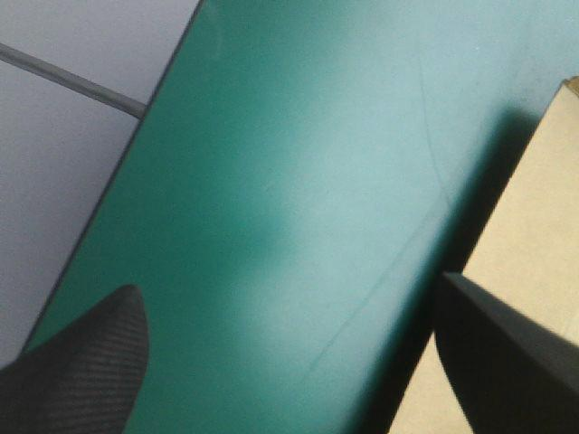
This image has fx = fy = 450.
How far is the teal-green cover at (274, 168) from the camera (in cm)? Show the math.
True size: about 19.4 cm
Edges: (157, 95), (432, 268)
Apparent size = sqrt((432 - 157)^2 + (268 - 95)^2) = 325 px
Depth = focal length * true size / apparent size = 450 * 19.4 / 325 = 26.9 cm
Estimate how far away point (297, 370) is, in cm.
26.5
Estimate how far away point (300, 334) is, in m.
0.266
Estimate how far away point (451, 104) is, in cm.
27.9
